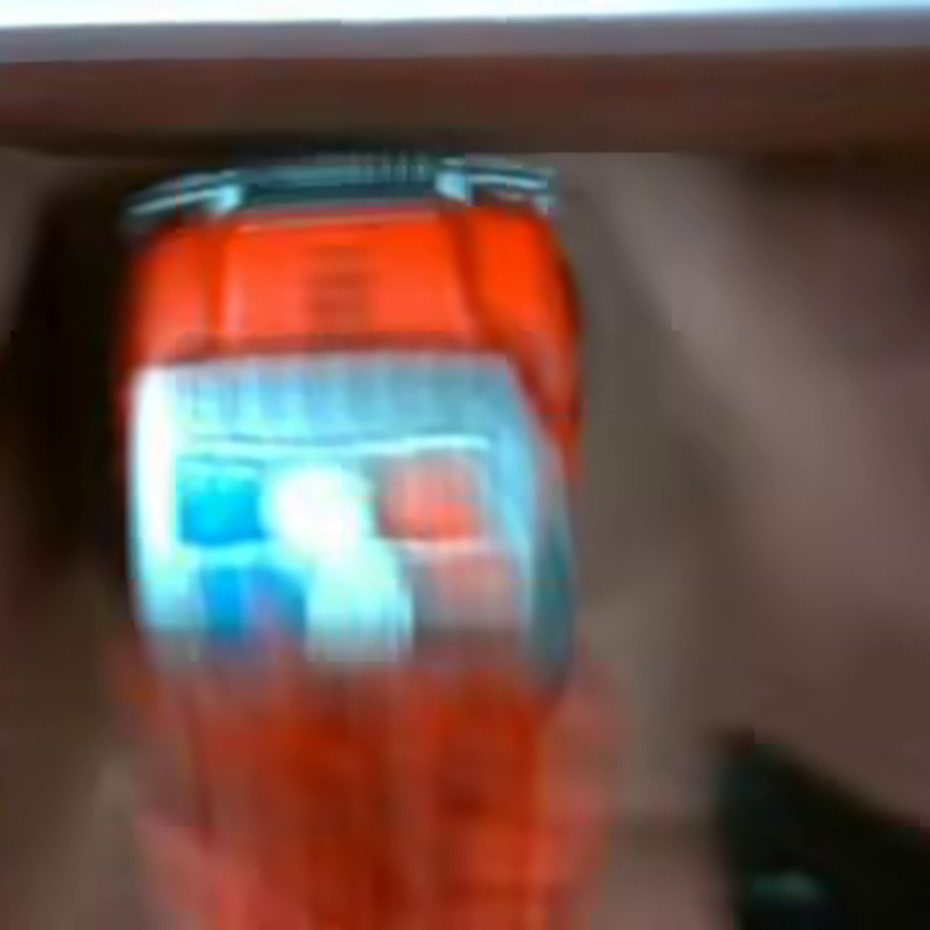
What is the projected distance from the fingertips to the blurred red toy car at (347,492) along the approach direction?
1.3 centimetres
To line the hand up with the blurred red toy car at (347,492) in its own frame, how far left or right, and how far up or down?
right by 0.1 centimetres, up by 2.8 centimetres
